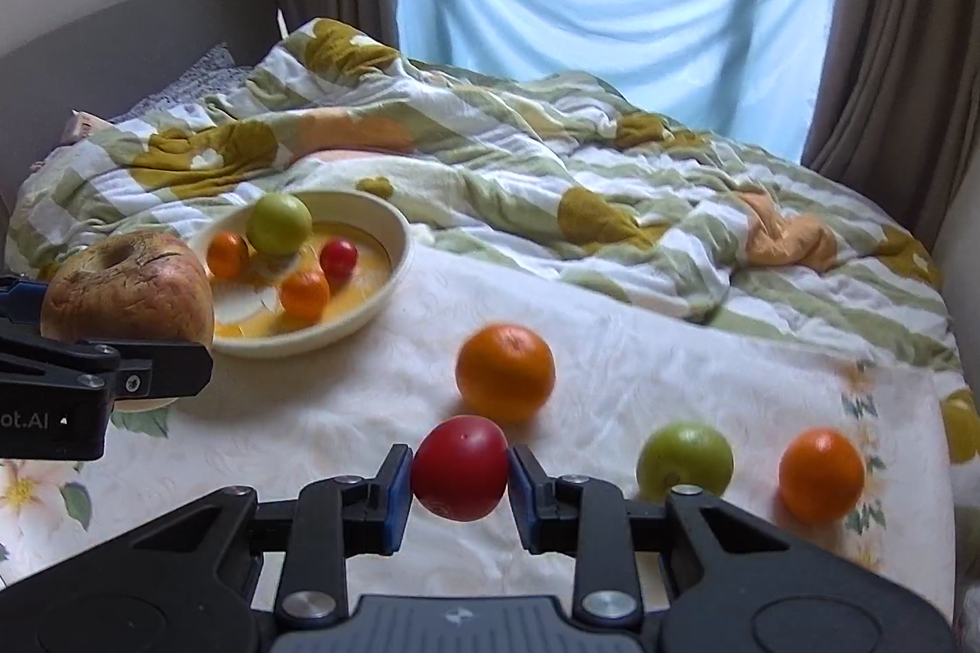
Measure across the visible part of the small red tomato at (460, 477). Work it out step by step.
Physical size ≈ 2.9 cm
Endpoints: (460, 415), (460, 521)
Size in pixels = 521 - 415 = 106 px
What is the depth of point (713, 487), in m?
0.221
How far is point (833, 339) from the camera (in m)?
0.583
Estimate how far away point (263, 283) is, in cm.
38.1
